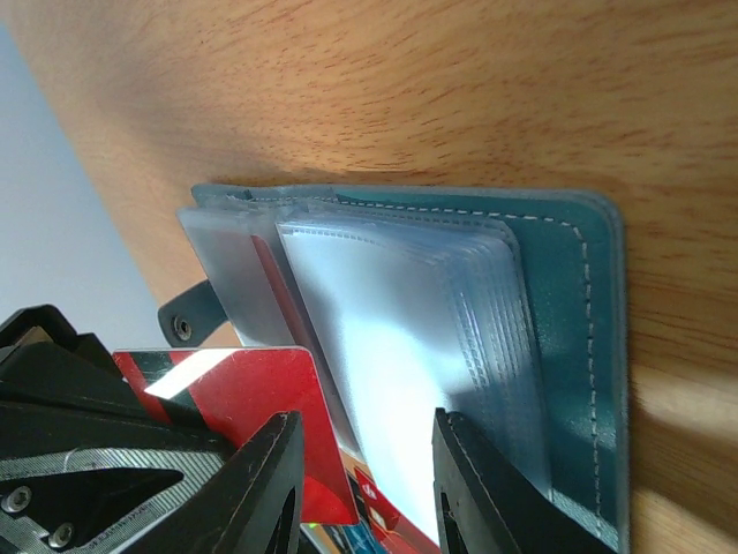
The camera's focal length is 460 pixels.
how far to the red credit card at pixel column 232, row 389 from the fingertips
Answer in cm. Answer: ~4 centimetres
